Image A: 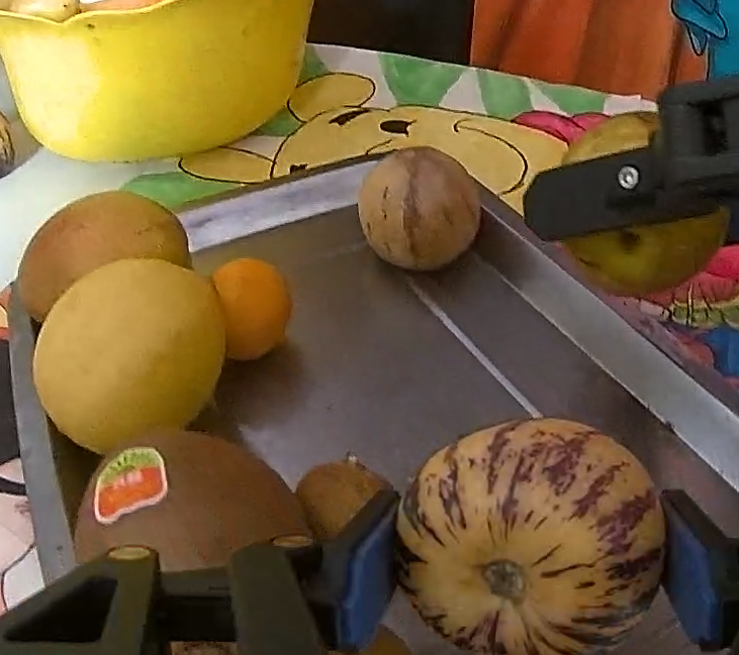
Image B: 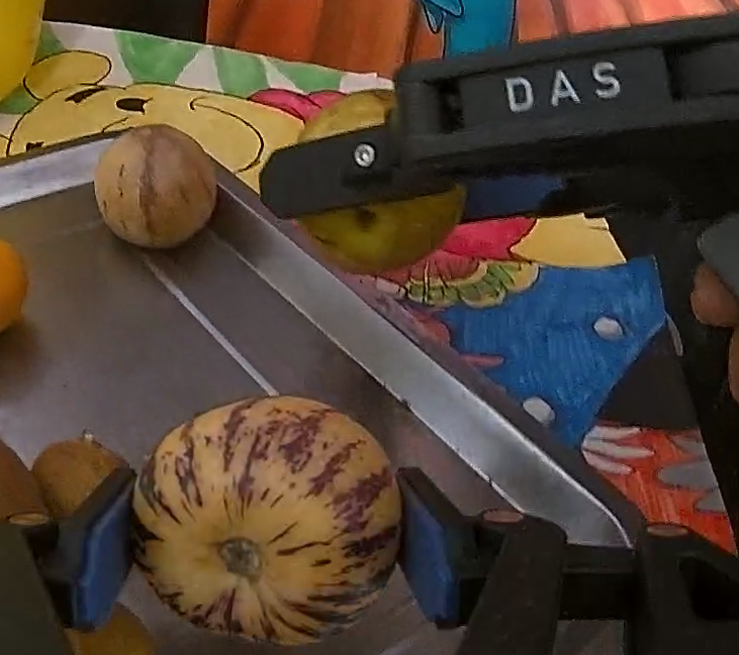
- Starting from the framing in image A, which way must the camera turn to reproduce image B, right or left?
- Right
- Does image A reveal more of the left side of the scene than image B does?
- Yes
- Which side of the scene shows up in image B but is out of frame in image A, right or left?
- Right
